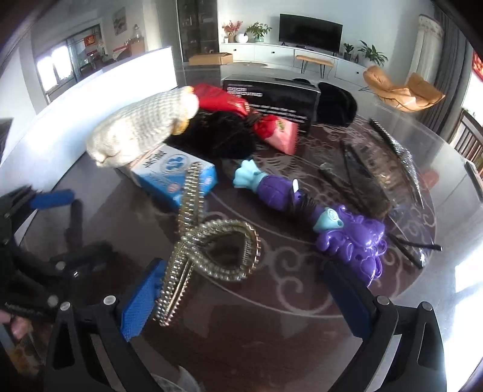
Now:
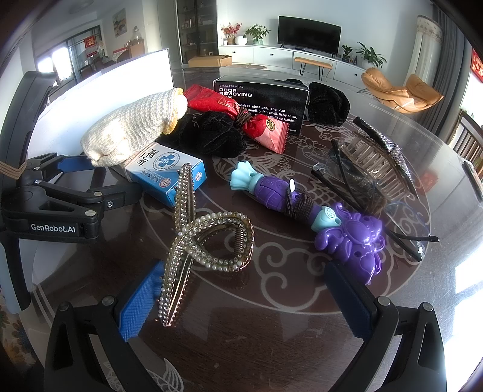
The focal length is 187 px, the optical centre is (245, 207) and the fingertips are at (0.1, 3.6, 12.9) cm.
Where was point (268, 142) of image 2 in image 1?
[278, 143]
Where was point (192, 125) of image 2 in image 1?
[201, 125]
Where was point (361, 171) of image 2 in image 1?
[370, 173]
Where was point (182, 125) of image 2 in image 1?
[191, 125]
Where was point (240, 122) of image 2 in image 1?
[250, 123]
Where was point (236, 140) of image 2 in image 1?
[247, 141]
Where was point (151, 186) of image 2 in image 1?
[158, 191]
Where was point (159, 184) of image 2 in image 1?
[167, 189]
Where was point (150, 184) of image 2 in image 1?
[157, 188]
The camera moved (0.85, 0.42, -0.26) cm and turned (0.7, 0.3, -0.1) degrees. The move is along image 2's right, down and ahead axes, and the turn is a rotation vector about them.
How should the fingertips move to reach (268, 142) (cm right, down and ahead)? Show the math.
Same point in image 1: (278, 143)
Lens distortion: small
Corrected for the turn = (278, 143) rotated by (-0.7, -0.3, 0.1) degrees = (277, 146)
Shift in x = 277 - 268 = 9 px, too small to triangulate
Estimated depth ≈ 16.9 cm
Right of the camera ≈ 2.2 cm
Down from the camera ≈ -6.2 cm
From the fingertips = (right, down, depth) - fingertips = (2.2, -6.2, 16.9) - (0.1, 3.6, 12.9) = (2.1, -9.8, 4.0) cm
Would the fingertips close on that exact spot? no
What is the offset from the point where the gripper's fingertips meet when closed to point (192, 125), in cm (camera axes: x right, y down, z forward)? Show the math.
Same point in image 1: (201, 125)
Lens distortion: too large to triangulate
Estimated depth ≈ 14.8 cm
Right of the camera ≈ -4.7 cm
Down from the camera ≈ -7.2 cm
From the fingertips = (right, down, depth) - fingertips = (-4.7, -7.2, 14.8) - (0.1, 3.6, 12.9) = (-4.8, -10.8, 1.9) cm
Would the fingertips close on that exact spot? no
